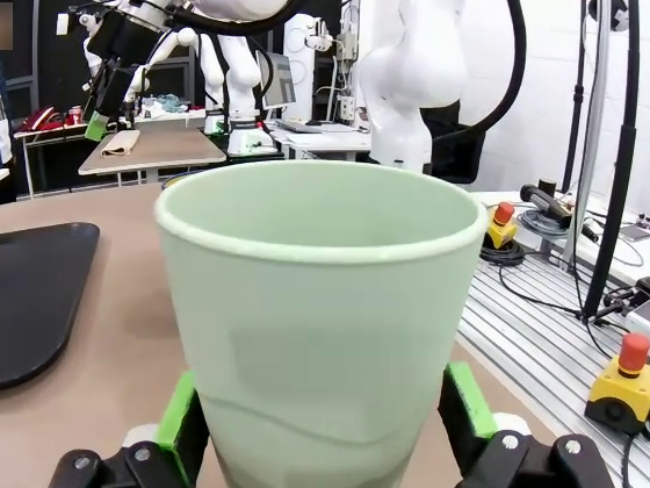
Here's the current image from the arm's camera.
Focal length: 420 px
Okay, the tumbler at (320, 324) versus the point at (80, 43): which one's closer to the camera? tumbler at (320, 324)
Roughly how far is the tumbler at (320, 324) from the point at (342, 394) in the actual scene (inches)? Digits only. 0.7
camera to the point at (342, 394) distance pls
Give it in inches. Digits only. 3.2
What's the range from the camera to the point at (508, 23) (inches)? Digits only. 99.1
what is distance of the point at (410, 207) to the camera
Give it in inches. Digits only. 5.0
What is the depth value of the point at (504, 229) (inches)? Digits only. 33.2
Who's farther from the camera here, the point at (15, 235) or the point at (38, 191)? point at (38, 191)
